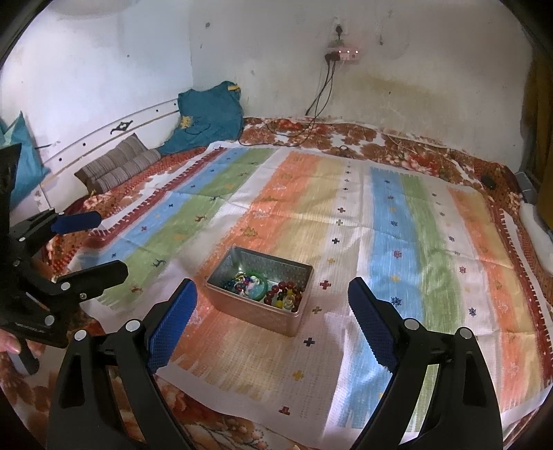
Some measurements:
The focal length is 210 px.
viewer distance to pixel column 173, row 131: 43.2 in
pixel column 217, row 158 camera range: 32.4 in
range to pixel column 385, row 95: 31.4 in
range pixel column 409, row 128 to pixel column 385, row 95: 8.2 in
